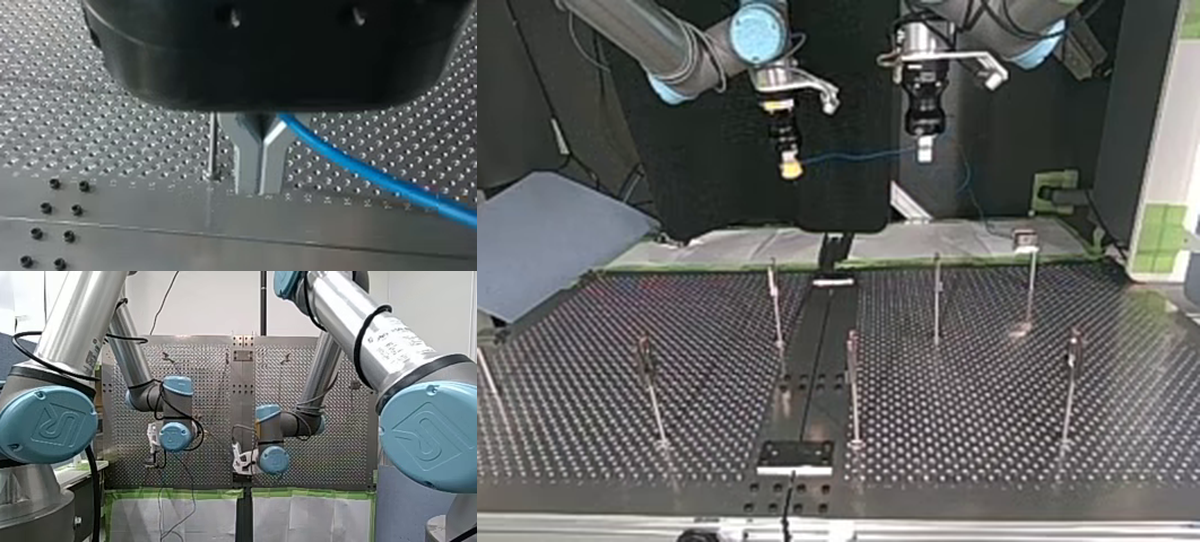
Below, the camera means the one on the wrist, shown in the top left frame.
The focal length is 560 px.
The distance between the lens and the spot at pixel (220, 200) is 56 cm.
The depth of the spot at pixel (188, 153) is 60 cm.
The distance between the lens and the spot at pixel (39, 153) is 59 cm.
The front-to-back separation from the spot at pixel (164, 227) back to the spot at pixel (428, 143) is 10 cm.
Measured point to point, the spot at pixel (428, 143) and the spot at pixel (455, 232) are 12 cm apart.
